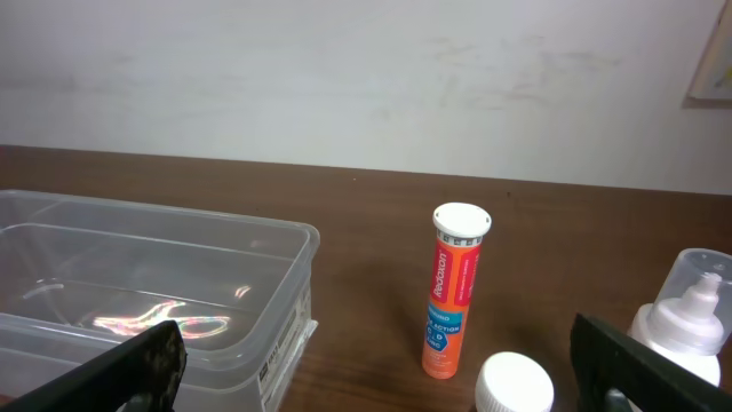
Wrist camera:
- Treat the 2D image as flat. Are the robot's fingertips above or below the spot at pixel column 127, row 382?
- Above
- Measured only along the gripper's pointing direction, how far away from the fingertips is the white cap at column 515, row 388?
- About 3.3 centimeters
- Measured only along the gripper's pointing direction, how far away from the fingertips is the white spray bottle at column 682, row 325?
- About 6.9 centimeters
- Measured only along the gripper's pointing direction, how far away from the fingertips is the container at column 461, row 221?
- About 12.4 centimeters
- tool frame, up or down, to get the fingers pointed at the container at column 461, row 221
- Down
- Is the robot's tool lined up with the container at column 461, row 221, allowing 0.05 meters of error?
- No
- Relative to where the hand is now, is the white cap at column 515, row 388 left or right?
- Right
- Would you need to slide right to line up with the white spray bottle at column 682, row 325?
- Yes
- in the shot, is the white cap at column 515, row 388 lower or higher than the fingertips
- Lower
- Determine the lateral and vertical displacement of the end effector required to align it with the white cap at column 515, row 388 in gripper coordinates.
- 6.2 centimeters right; 5.8 centimeters down
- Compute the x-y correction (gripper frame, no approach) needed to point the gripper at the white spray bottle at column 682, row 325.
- 15.6 centimeters right; 5.7 centimeters down
